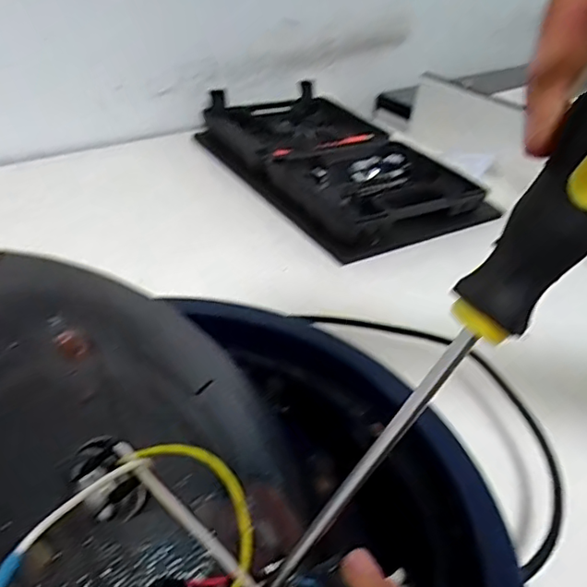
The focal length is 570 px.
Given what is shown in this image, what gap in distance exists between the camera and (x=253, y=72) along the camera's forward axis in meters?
0.831

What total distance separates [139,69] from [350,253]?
0.452 metres

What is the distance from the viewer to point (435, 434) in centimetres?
28.7

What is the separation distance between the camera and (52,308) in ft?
0.805

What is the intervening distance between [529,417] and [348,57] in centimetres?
80.6

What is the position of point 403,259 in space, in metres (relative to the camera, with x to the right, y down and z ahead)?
(0.107, -0.033, 0.546)

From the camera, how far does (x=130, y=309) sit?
0.936ft

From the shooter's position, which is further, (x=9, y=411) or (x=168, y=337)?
(x=168, y=337)

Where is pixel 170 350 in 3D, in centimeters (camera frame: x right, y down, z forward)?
(-6.2, 2.9, 28.4)

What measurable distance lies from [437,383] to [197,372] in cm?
15.1

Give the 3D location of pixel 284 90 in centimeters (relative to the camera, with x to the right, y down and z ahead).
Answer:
(-1.3, -29.9, 83.5)

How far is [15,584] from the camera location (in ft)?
0.544

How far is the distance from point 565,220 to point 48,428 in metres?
0.186

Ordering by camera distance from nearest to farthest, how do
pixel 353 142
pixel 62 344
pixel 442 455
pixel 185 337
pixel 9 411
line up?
pixel 9 411
pixel 62 344
pixel 442 455
pixel 185 337
pixel 353 142

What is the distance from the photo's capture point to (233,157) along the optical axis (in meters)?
0.702

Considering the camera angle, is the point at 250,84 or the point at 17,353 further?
the point at 250,84

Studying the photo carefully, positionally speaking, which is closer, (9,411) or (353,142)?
(9,411)

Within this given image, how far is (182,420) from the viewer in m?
0.253

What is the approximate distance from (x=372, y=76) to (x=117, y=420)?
902mm

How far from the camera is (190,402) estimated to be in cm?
26.4

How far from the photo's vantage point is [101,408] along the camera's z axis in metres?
0.230

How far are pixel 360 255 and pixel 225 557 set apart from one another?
0.407 metres

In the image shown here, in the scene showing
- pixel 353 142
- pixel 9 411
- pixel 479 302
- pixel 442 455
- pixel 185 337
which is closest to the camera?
pixel 479 302
